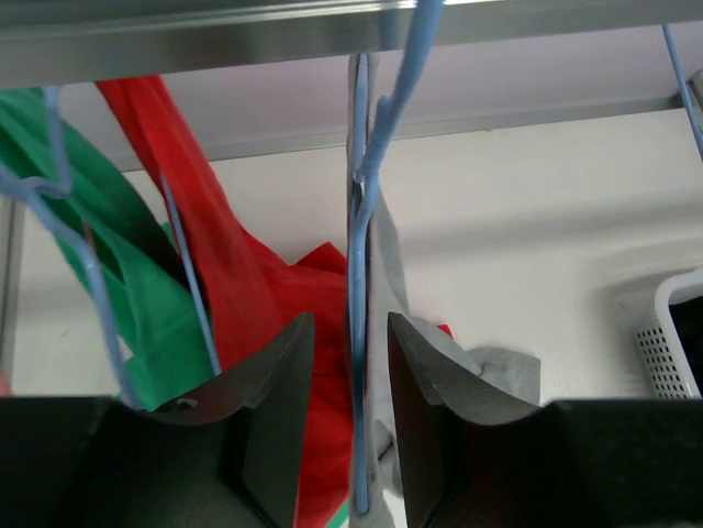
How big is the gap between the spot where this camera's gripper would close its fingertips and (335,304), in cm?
34.1

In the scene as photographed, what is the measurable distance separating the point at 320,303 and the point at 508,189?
1.057 feet

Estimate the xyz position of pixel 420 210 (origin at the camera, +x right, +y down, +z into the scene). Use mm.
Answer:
(90, -82, 590)

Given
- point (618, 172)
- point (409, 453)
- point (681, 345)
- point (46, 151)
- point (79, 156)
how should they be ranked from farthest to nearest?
point (618, 172)
point (681, 345)
point (79, 156)
point (46, 151)
point (409, 453)

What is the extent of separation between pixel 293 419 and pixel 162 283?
0.673ft

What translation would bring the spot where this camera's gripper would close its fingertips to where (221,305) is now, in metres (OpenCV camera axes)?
(-0.085, 0.005, 0.131)

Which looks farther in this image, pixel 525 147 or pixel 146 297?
pixel 525 147

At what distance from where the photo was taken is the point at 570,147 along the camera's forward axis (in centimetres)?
63.4

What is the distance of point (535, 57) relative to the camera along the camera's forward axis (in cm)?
55.6

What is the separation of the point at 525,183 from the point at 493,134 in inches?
3.47

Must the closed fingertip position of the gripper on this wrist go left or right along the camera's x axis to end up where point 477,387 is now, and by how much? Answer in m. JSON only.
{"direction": "right", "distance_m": 0.025}

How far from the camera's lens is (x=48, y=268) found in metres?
0.542

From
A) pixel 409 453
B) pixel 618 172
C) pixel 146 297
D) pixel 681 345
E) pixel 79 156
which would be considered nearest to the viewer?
pixel 409 453

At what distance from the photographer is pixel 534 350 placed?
54.1 centimetres

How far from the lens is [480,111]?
644 millimetres

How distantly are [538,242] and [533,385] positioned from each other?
191 millimetres

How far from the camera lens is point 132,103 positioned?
9.29 inches

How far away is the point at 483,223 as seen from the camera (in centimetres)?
58.9

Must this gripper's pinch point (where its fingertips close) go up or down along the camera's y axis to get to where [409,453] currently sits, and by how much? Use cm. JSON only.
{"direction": "down", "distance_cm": 2.5}

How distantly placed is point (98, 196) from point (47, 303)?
14.96 inches

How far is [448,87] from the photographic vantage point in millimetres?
584

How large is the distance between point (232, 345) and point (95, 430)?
25.4cm

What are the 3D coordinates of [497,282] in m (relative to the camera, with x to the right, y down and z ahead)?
(0.187, 0.015, 0.565)

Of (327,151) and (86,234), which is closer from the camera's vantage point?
(86,234)

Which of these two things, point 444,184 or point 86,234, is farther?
point 444,184

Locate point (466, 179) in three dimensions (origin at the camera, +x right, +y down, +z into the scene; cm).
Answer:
(15.9, -12.9, 60.9)

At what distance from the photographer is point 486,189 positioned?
1.987 ft
